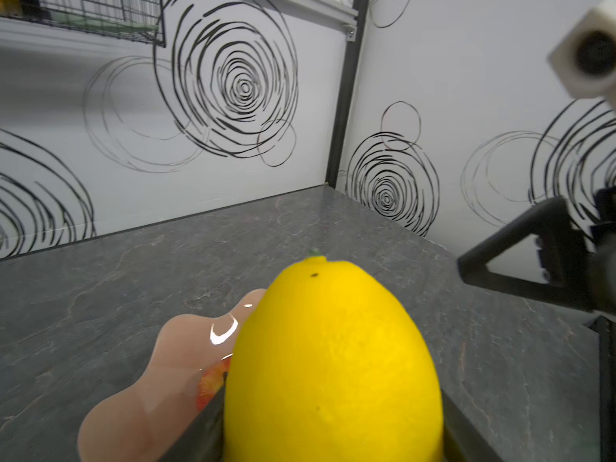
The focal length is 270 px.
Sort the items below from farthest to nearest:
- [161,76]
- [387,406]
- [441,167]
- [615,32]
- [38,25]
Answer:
[441,167], [161,76], [38,25], [615,32], [387,406]

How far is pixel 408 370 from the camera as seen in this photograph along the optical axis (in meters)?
0.067

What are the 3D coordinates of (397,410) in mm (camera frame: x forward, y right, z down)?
(63, 22, 41)

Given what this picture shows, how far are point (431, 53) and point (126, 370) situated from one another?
77.2 centimetres

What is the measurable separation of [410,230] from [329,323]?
2.143 ft

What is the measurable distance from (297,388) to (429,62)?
73.3cm

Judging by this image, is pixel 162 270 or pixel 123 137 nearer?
pixel 162 270

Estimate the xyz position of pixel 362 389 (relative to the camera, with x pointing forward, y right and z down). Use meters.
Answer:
(0.062, 0.013, 0.036)

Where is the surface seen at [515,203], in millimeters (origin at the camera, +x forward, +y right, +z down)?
(529, 448, -55)

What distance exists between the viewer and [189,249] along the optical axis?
501 millimetres

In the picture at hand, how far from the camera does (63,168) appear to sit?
0.476 m

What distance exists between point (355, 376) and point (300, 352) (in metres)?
0.014

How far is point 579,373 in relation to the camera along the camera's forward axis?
0.357 meters

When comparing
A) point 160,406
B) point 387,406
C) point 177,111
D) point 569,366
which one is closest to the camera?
point 387,406

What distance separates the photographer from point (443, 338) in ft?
1.271

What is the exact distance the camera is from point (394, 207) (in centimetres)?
75.5

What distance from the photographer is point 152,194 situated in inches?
22.59

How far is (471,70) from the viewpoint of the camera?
0.539 metres

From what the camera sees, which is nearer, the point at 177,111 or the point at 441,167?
the point at 177,111

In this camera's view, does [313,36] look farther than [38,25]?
Yes

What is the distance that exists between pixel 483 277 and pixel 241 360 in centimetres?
14.8

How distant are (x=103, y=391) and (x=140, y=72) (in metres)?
0.460

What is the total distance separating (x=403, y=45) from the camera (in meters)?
0.636
